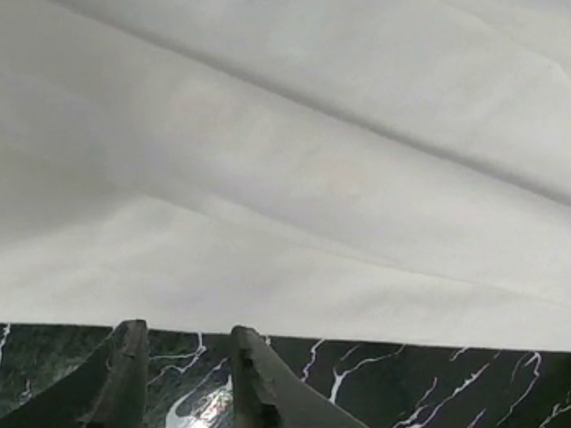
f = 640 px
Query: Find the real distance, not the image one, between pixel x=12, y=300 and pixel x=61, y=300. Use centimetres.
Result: approximately 1.4 centimeters
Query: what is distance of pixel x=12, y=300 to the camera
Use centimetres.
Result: approximately 15.9 centimeters
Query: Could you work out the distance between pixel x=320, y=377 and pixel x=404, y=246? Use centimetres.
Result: approximately 7.4 centimeters
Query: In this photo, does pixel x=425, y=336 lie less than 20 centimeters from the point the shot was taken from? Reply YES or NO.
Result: NO
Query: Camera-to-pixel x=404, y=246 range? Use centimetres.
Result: approximately 21.2 centimeters
